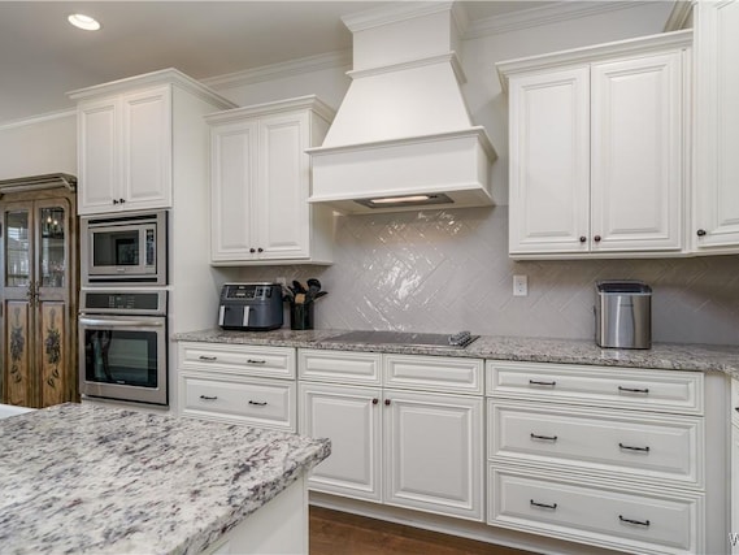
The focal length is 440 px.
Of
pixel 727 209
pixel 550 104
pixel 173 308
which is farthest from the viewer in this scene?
pixel 173 308

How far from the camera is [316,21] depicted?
258cm

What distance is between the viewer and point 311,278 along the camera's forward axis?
3.04m

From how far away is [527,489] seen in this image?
1.94 meters

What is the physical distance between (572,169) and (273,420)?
6.70ft

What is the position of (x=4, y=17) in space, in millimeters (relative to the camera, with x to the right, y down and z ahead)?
(-2107, -1500, 2538)

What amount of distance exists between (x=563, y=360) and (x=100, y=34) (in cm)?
325

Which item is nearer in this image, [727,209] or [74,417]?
[74,417]

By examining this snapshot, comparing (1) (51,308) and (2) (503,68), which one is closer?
(2) (503,68)

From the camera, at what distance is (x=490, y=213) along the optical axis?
2.61m

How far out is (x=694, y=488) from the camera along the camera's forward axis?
5.62ft

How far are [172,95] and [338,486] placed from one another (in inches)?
98.3

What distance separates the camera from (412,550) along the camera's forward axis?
208 cm

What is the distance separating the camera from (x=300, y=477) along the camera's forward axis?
2.69ft

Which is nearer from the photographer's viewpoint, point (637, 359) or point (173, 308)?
point (637, 359)

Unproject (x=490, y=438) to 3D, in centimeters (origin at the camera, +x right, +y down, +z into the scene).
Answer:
(56, 74, 200)

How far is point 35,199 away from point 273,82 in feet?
6.94

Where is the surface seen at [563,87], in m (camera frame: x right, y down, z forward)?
(0.96, -0.94, 2.14)

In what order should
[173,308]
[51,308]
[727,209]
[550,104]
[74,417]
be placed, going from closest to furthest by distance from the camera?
1. [74,417]
2. [727,209]
3. [550,104]
4. [173,308]
5. [51,308]

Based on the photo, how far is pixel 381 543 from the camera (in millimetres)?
2134

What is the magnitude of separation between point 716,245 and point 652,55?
92 centimetres

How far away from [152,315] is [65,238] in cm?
128

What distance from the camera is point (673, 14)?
2.10m
